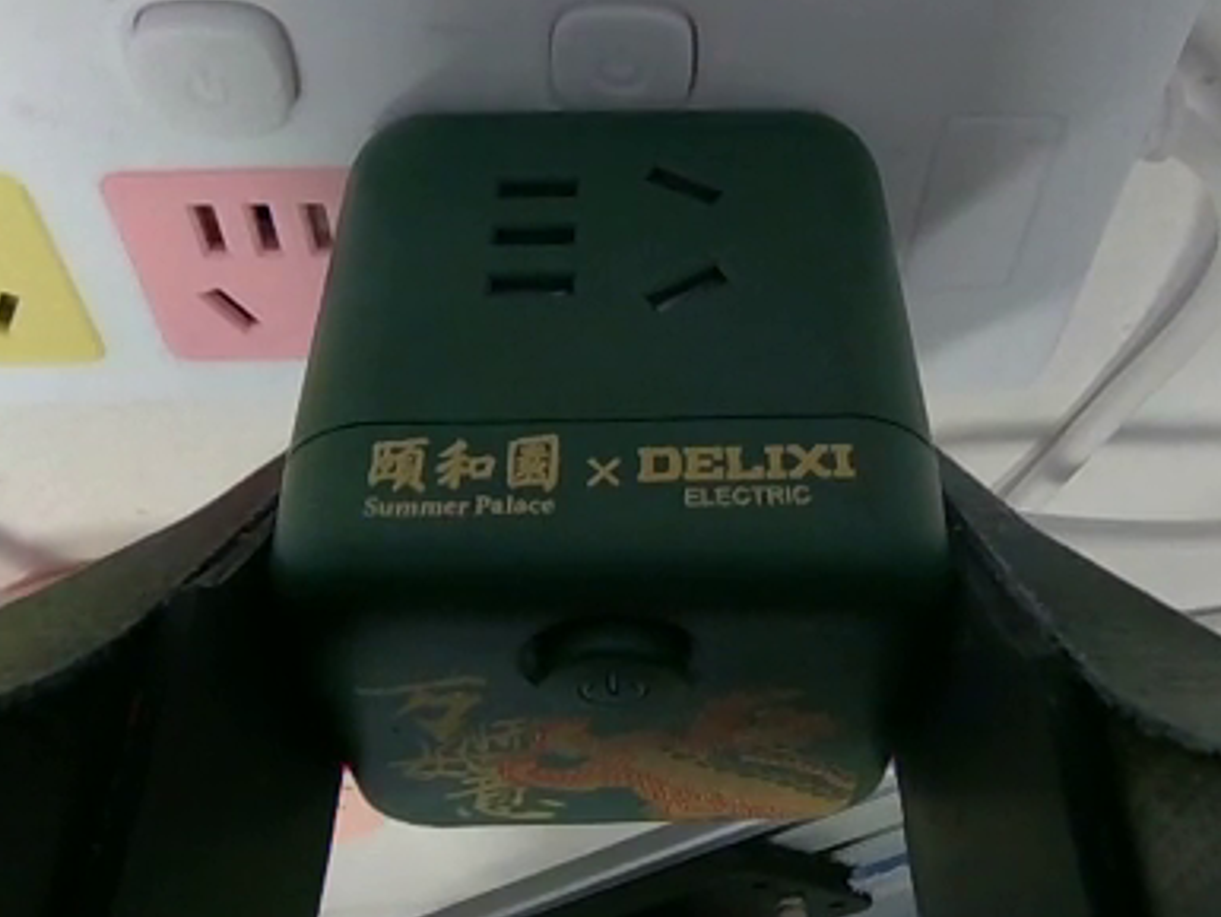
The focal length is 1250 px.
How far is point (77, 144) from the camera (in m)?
0.134
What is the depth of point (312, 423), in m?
0.106
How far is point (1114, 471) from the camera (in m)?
0.250
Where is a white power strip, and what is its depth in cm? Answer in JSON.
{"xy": [1, 14], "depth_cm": 12.1}
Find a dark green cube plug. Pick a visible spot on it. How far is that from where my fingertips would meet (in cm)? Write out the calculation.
Where the fingertips would meet: pixel (634, 448), depth ≈ 14.9 cm
Dark green cube plug: pixel (613, 553), depth ≈ 9.8 cm
Ahead = object depth - fingertip depth = 9.8 - 14.9 = -5.1 cm
Right of the fingertips ≈ 0.0 cm
Down from the fingertips ≈ 0.2 cm
Total distance = sqrt(ahead^2 + right^2 + down^2) = sqrt((-5.1)^2 + 0.0^2 + 0.2^2) = 5.1 cm
